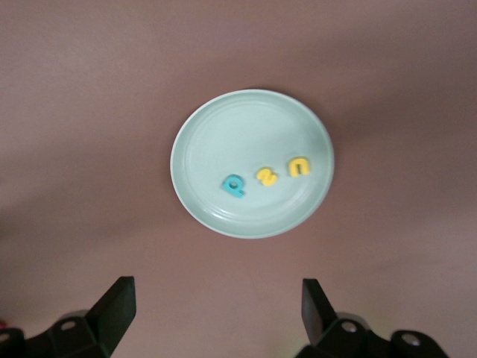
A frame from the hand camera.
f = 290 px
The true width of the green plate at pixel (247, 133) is 0.197 m.
